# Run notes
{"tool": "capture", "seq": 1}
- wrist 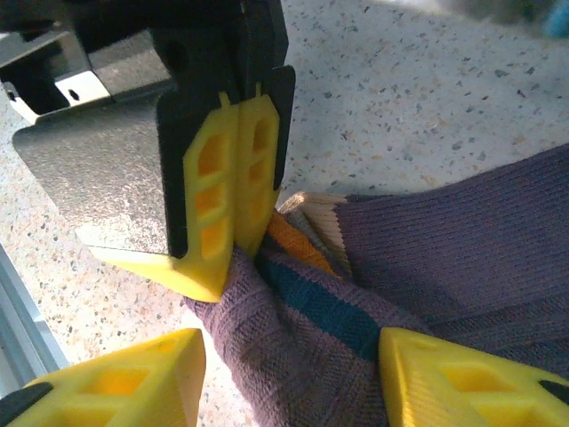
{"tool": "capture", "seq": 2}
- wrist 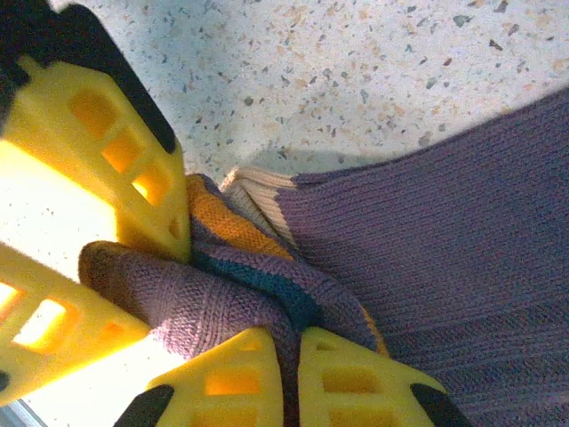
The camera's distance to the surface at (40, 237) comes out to 18.1 cm.
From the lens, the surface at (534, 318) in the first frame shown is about 10.9 cm away.
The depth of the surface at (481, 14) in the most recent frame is 9.6 cm.
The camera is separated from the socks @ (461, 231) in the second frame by 9.7 cm.
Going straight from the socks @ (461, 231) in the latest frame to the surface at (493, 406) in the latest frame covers 4.6 cm.
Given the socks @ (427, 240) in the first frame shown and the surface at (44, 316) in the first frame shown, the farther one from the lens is the surface at (44, 316) in the first frame shown.
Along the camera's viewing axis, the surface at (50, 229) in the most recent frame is 17.7 cm out.
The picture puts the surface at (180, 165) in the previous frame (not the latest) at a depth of 7.1 cm.
